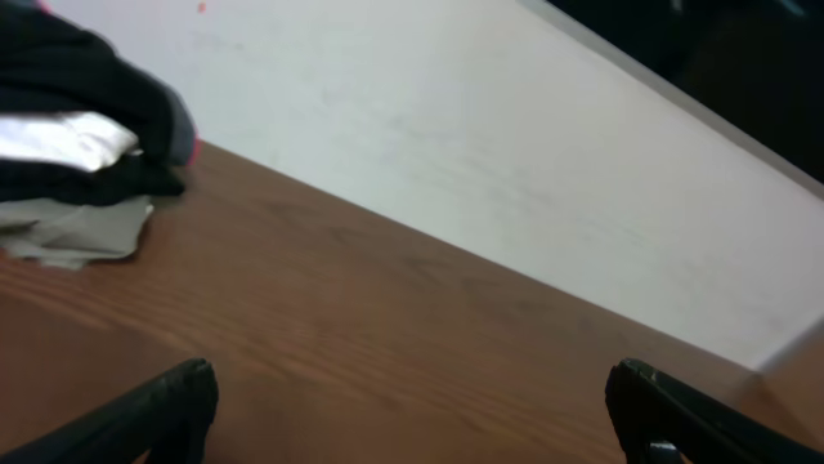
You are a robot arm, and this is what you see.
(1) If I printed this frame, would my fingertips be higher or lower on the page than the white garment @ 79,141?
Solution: lower
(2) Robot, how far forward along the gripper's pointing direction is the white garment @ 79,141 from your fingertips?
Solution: 9.3 inches
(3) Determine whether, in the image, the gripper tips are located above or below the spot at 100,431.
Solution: above
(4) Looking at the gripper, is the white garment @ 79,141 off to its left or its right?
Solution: left
